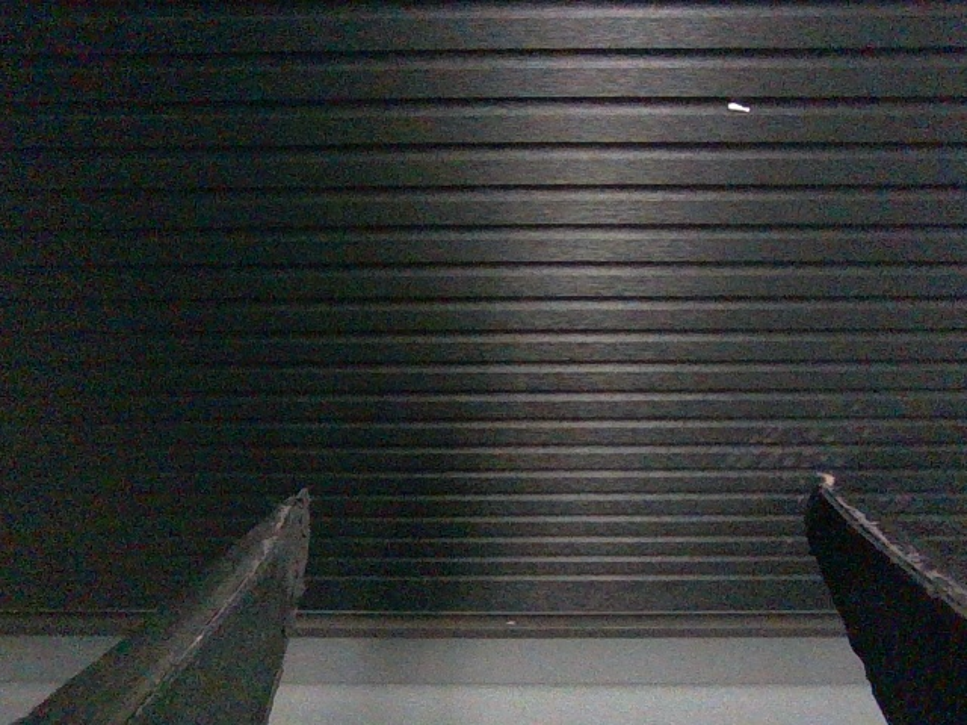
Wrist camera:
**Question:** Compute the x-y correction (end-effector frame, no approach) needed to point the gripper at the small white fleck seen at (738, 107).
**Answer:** Right 4.5 inches; up 1.3 inches

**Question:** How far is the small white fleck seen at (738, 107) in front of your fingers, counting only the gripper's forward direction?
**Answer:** About 10.7 inches

